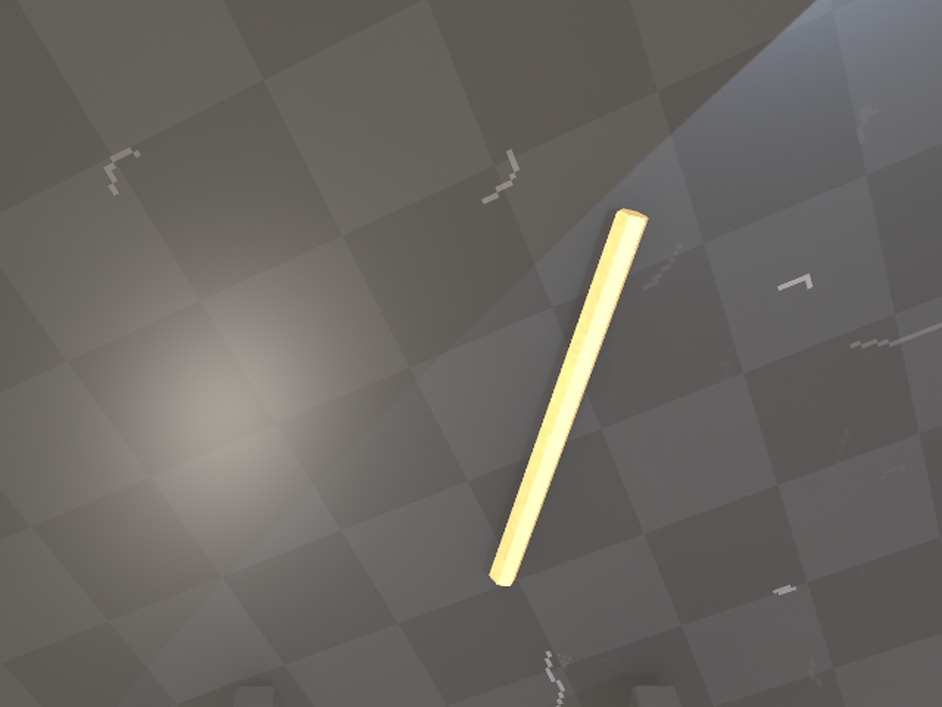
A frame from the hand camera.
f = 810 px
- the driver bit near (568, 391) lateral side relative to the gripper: right
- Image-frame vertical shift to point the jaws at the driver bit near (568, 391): up
